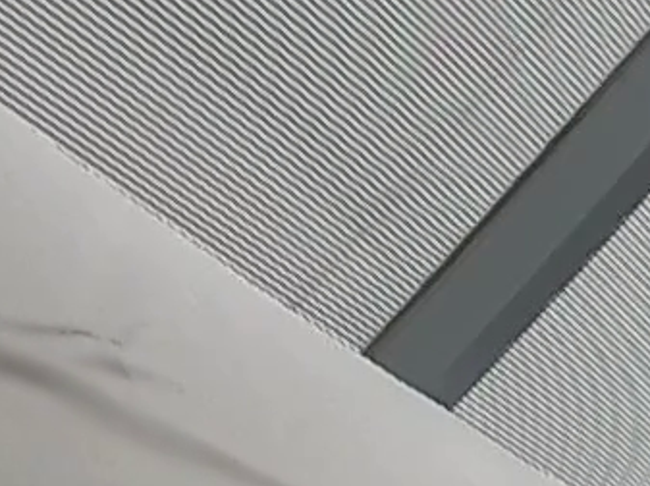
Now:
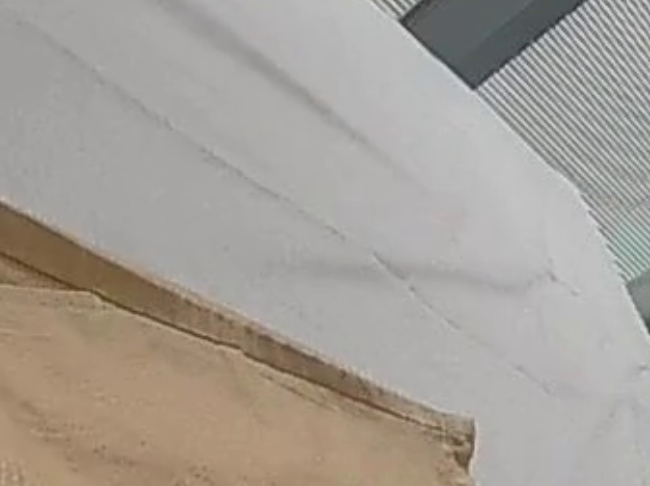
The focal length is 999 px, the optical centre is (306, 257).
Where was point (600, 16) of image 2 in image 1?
[568, 315]
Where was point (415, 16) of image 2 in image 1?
[384, 341]
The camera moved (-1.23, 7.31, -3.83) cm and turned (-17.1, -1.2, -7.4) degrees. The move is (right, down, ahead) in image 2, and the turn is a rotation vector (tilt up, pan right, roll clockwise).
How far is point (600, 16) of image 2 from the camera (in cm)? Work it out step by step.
In image 1: (568, 315)
Lens distortion: too large to triangulate
Depth ≈ 148.7 cm
